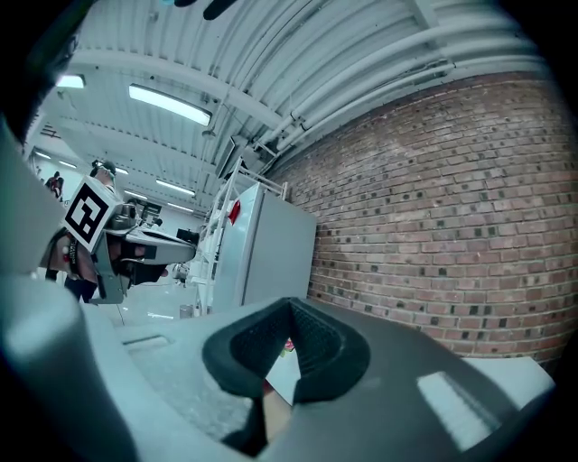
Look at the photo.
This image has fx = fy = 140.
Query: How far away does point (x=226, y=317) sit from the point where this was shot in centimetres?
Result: 7 cm
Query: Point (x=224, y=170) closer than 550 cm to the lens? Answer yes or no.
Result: Yes
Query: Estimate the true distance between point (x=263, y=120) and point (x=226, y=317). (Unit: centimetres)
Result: 203 cm
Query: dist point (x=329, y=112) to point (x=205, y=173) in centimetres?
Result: 335 cm
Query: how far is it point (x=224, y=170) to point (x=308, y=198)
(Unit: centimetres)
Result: 206 cm
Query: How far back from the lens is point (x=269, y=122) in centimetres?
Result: 147 cm
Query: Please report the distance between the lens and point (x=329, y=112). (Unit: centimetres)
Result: 104 cm
